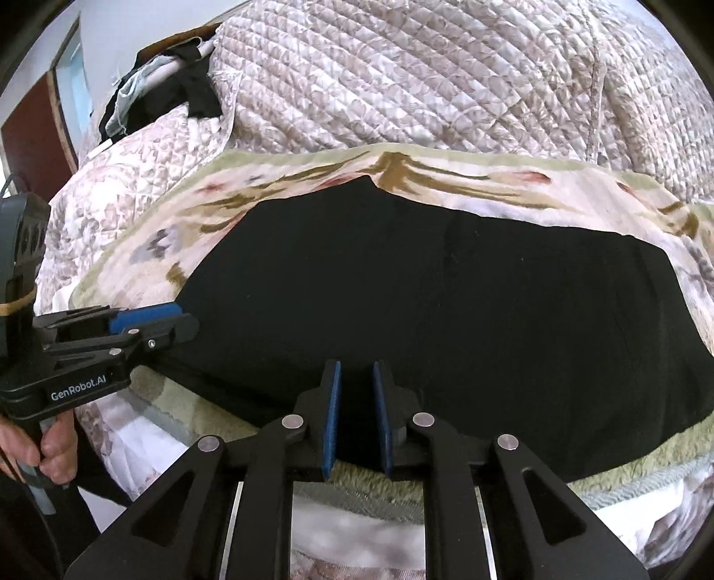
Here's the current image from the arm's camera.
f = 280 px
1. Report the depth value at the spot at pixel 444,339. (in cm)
13.3 centimeters
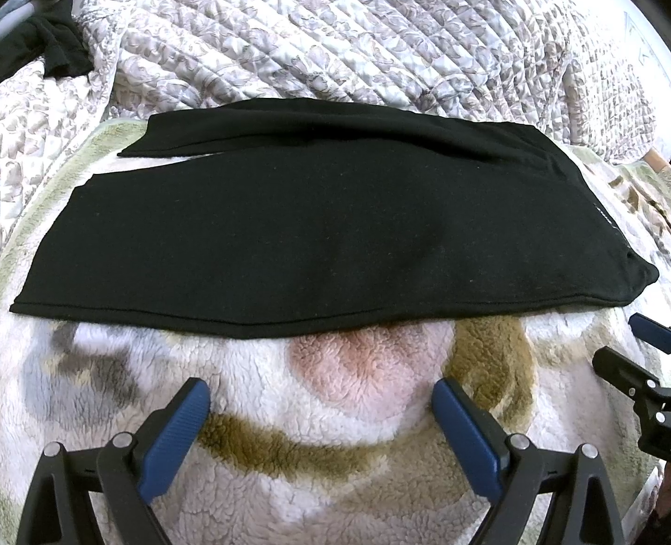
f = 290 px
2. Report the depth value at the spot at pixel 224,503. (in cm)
6.7 centimeters
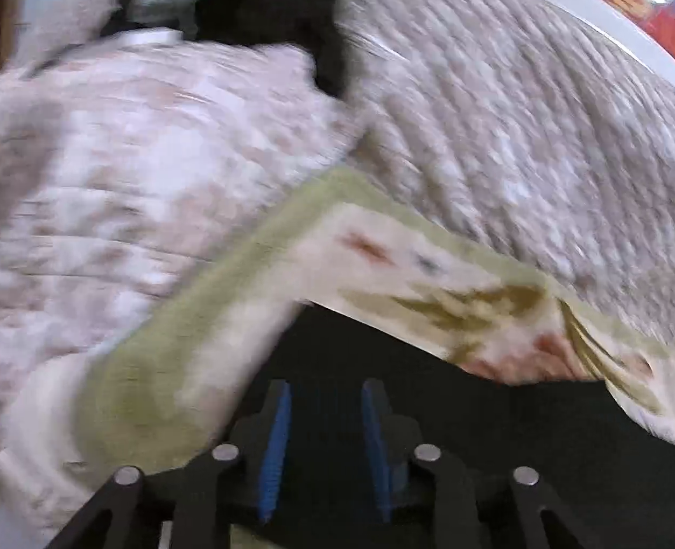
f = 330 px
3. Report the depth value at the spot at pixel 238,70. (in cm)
25.9 centimeters
